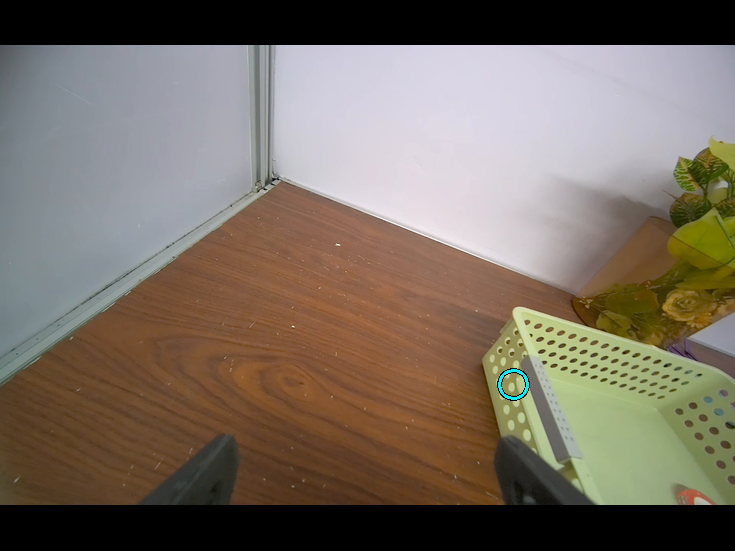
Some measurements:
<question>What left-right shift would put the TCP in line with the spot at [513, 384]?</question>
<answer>Best guess: 141 mm to the right.</answer>
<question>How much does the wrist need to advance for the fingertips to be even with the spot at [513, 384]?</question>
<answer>Still 125 mm.</answer>
